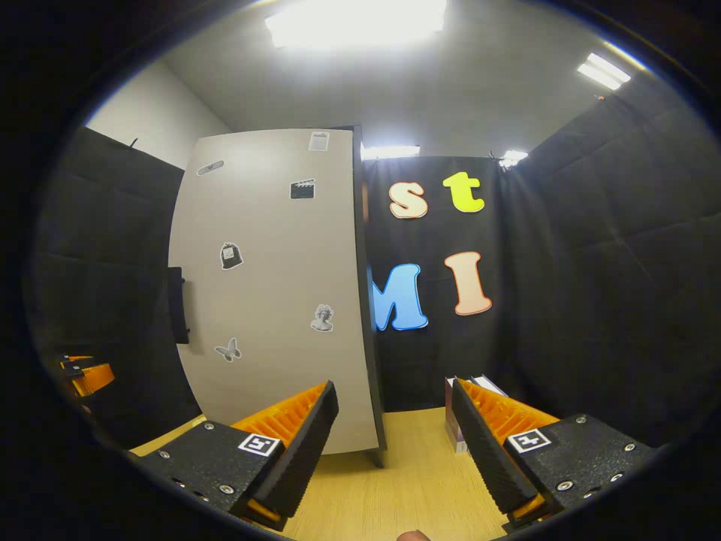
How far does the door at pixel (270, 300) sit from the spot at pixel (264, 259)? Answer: About 8.9 cm.
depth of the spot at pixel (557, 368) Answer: About 58.0 cm.
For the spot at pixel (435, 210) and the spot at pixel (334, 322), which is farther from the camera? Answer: The spot at pixel (435, 210).
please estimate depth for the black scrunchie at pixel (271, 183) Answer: Black scrunchie not visible.
